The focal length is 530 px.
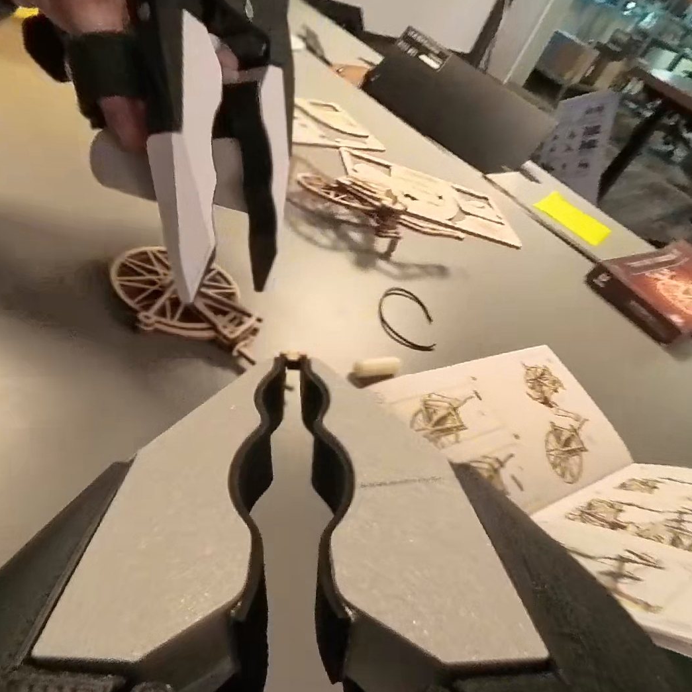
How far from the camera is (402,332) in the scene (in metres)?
0.34

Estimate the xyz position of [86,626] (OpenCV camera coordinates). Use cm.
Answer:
(-3.3, 3.6, 6.2)

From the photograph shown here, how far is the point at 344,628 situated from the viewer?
0.07m

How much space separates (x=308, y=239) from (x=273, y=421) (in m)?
0.26

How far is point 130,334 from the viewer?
9.46 inches

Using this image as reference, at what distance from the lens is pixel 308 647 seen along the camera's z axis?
168 millimetres

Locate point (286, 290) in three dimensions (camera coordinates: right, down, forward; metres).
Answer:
(-0.037, -0.031, 0.317)

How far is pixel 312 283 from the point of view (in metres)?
0.34

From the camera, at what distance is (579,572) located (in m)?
0.08

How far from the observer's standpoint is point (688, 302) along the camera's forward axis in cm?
52.4

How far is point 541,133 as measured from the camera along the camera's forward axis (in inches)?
27.49

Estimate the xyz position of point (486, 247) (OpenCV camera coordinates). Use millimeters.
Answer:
(116, -79, 484)

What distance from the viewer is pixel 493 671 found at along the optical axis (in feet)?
0.20

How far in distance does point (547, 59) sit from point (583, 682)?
20.976 feet
